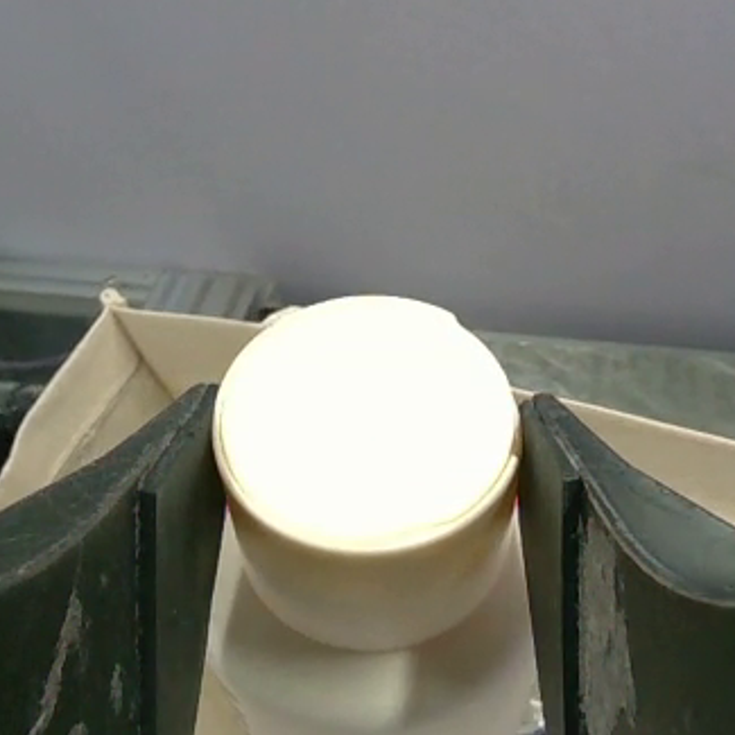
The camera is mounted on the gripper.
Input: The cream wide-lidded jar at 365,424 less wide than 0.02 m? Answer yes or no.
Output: no
